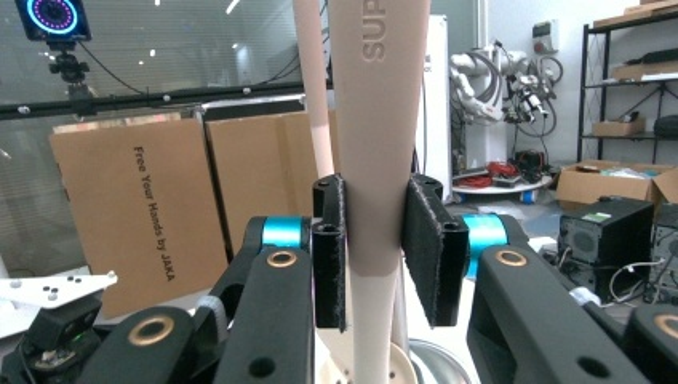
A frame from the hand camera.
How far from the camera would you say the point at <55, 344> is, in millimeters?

264 mm

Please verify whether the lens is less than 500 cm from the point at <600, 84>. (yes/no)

yes

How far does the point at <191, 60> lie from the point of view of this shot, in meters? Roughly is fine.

2.53 m

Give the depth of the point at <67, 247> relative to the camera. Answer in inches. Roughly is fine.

91 in

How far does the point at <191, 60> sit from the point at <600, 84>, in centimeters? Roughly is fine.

297 cm

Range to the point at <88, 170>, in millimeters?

1583 mm

